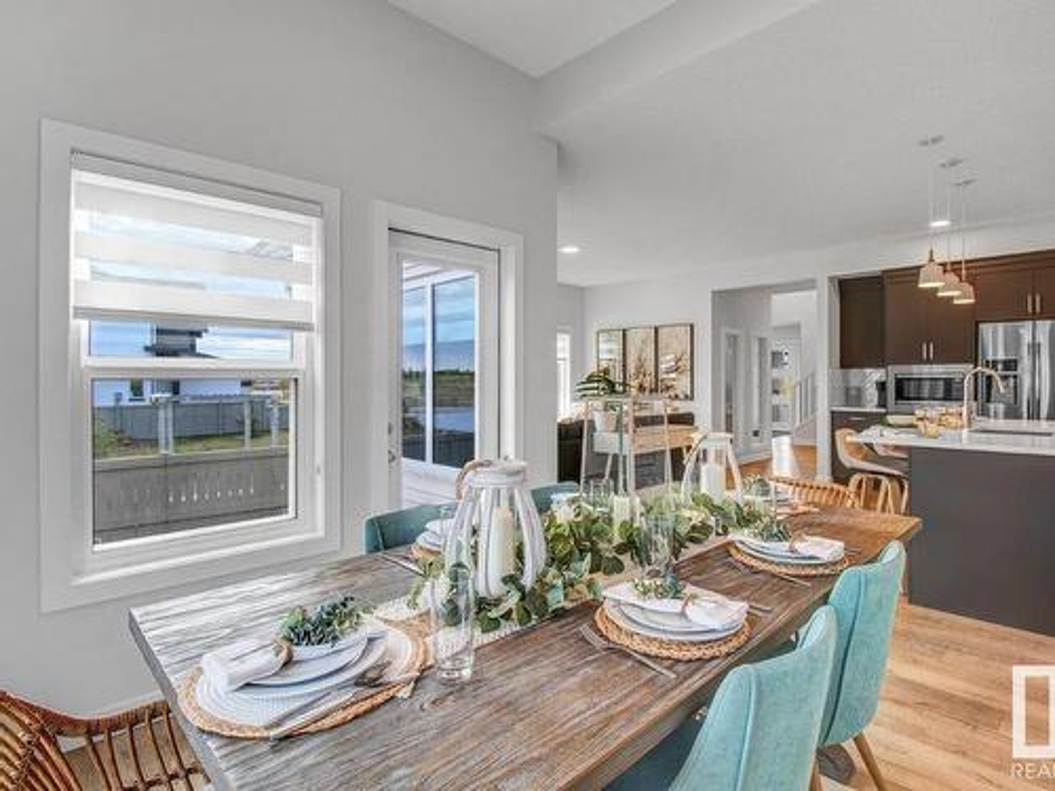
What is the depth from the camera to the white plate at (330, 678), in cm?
97.1
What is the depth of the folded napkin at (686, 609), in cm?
123.1
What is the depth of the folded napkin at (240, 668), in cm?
98.4
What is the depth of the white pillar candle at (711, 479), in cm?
185.8
